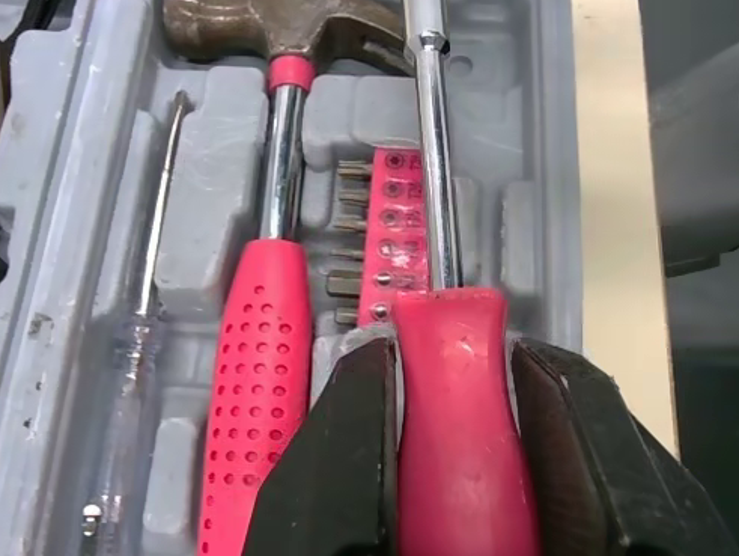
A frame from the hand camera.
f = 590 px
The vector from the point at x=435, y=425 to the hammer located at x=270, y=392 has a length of 6.0 cm.
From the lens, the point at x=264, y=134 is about 15.6 cm away.
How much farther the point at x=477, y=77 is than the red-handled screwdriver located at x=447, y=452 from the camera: 8.8 cm.
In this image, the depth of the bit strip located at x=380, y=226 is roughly 14.3 cm.
